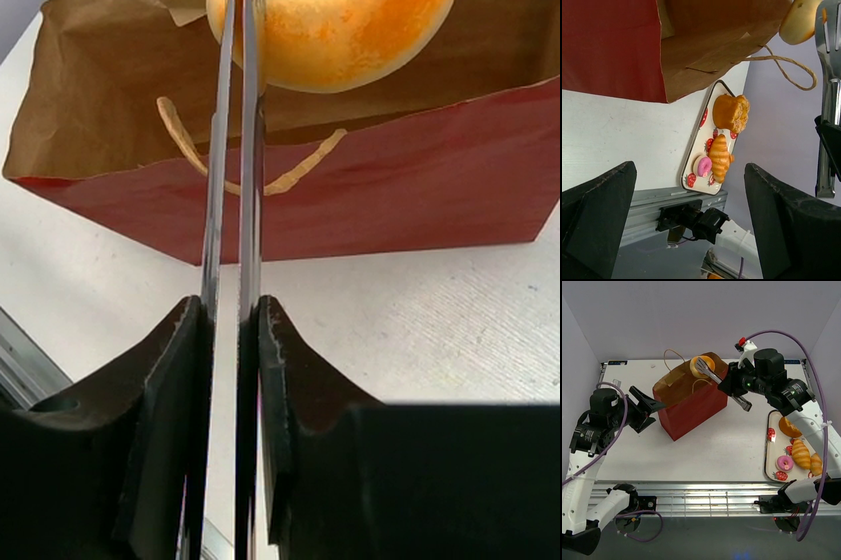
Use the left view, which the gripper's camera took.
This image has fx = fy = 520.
<question>Could you work out how far sideways the hand needs to shift to line up with the bag seen at <357, 173>? I need it in cm. Return JSON. Count right as positive.</question>
<answer>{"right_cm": 6.3}</answer>
<question>If I'm looking through this camera, how far away is the bag seen at <357, 173>? I need it in cm. Return JSON.</question>
<answer>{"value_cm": 28.7}</answer>
